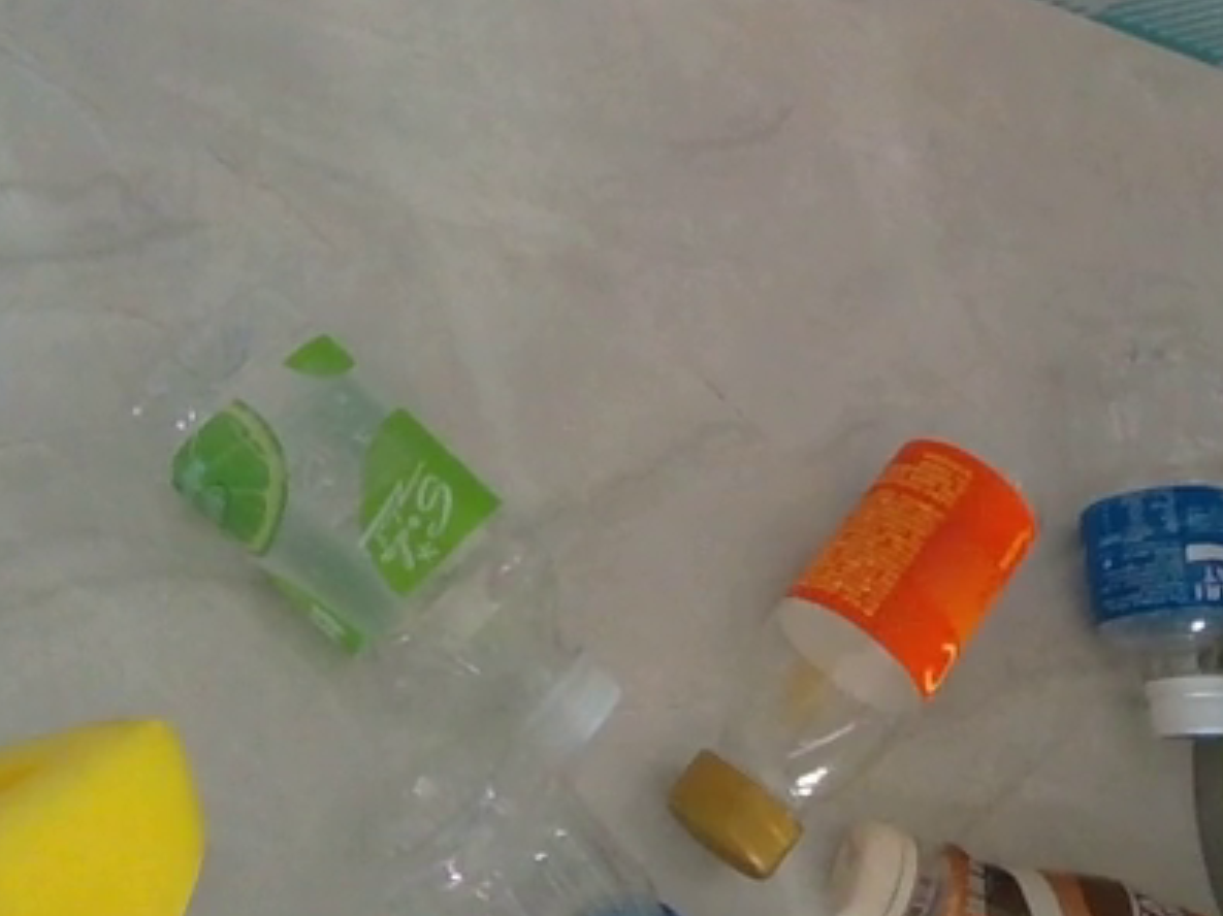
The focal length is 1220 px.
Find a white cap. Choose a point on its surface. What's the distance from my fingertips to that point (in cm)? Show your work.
Where the fingertips would meet: at (804, 782), depth: about 9.3 cm
White cap: at (877, 868), depth: about 38.3 cm
Ahead = object depth - fingertip depth = 38.3 - 9.3 = 29.0 cm
Right of the fingertips: about 2.6 cm
Down from the fingertips: about 13.7 cm
Distance = sqrt(ahead^2 + right^2 + down^2) = sqrt(29.0^2 + 2.6^2 + 13.7^2) = 32.2 cm
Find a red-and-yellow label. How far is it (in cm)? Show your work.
Location: (918, 564)
Edge pixels: (860, 506), (990, 605)
Size in the image = sqrt((990 - 860)^2 + (605 - 506)^2) = 163 px
Real size: about 5.5 cm
Distance from the camera = focal length * real size / size in the image = 1220 * 5.5 / 163 = 41.2 cm
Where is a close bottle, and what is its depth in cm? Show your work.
Location: (877, 620)
Edge pixels: (704, 846), (994, 472)
Size in the image = sqrt((994 - 704)^2 + (846 - 472)^2) = 473 px
Real size: about 15.2 cm
Distance from the camera = focal length * real size / size in the image = 1220 * 15.2 / 473 = 39.2 cm
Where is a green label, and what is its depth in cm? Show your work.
Location: (422, 496)
Edge pixels: (363, 462), (451, 550)
Size in the image = sqrt((451 - 363)^2 + (550 - 462)^2) = 124 px
Real size: about 3.4 cm
Distance from the camera = focal length * real size / size in the image = 1220 * 3.4 / 124 = 33.5 cm
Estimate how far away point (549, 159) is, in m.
0.467
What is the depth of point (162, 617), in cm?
35.2
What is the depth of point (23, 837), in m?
0.073
